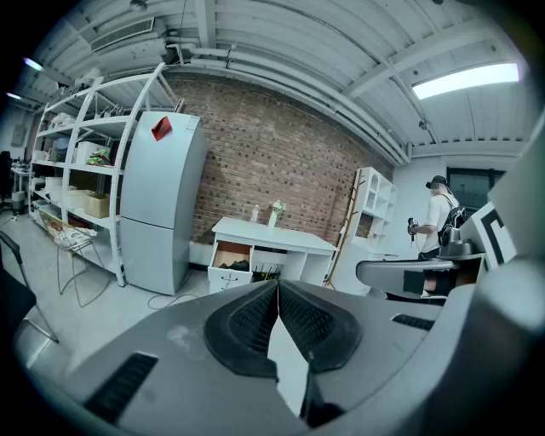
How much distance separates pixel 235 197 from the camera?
1.447 meters

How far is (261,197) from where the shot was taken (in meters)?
1.530

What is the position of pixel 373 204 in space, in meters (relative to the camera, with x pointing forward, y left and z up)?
(1.684, -1.486, 0.201)

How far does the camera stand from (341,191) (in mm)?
1845

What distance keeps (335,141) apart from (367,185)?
79.9 cm

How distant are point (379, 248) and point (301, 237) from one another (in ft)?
5.752

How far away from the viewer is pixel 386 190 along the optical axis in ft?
5.815

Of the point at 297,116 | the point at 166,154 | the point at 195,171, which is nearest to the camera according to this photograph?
the point at 166,154

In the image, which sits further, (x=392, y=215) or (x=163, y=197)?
(x=392, y=215)

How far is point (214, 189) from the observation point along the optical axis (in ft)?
4.467

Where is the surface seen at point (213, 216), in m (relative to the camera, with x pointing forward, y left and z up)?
(1.413, 0.723, 0.015)

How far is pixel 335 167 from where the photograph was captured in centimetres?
174.5

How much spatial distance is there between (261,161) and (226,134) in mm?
513

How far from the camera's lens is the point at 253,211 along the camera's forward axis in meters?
1.405

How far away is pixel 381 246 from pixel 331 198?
1.394 m

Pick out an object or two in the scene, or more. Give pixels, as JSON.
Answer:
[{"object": "person", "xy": [438, 221]}]

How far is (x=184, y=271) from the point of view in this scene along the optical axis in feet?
3.922

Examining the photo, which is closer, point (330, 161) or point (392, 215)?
point (330, 161)
